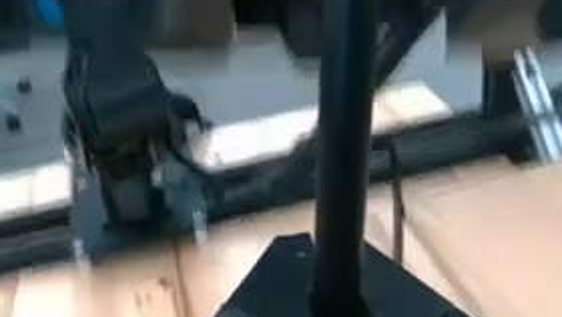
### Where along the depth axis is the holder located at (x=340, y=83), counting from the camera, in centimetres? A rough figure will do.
8 cm

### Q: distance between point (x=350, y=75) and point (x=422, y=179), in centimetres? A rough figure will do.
57 cm

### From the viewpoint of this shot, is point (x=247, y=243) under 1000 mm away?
Yep

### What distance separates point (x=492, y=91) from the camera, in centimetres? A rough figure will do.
62 cm

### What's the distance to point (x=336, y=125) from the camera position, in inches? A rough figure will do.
3 in

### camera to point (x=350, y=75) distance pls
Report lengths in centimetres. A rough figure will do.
8 cm

